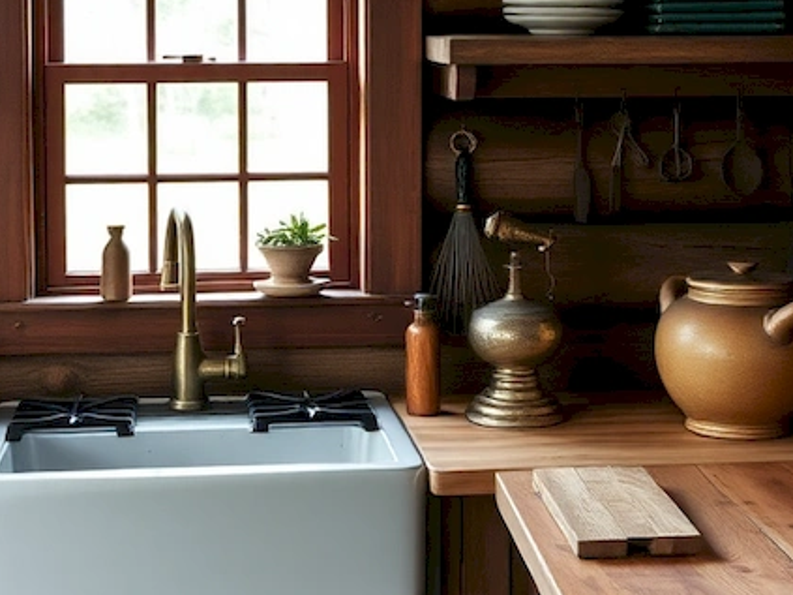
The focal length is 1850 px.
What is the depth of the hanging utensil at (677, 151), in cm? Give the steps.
Endpoints: (677, 100), (677, 184)
Physical size ≈ 18.1 cm
Apparent size = 184 - 100 = 84 px
Distance = focal length · physical size / apparent size = 1850 · 18.1 / 84 = 398.6 cm
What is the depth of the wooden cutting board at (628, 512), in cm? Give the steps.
Endpoints: (532, 474), (703, 547)
Physical size ≈ 29.5 cm
Apparent size = √((703 - 532)² + (547 - 474)²) = 186 px
Distance = focal length · physical size / apparent size = 1850 · 29.5 / 186 = 293.4 cm
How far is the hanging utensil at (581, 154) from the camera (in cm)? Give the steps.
Endpoints: (583, 101), (582, 224)
Physical size ≈ 26.6 cm
Apparent size = √((583 - 582)² + (224 - 101)²) = 123 px
Distance = focal length · physical size / apparent size = 1850 · 26.6 / 123 = 400.1 cm
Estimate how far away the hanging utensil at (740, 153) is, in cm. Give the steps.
Endpoints: (736, 98), (762, 186)
Physical size ≈ 20.0 cm
Apparent size = √((762 - 736)² + (186 - 98)²) = 92 px
Distance = focal length · physical size / apparent size = 1850 · 20.0 / 92 = 402.2 cm
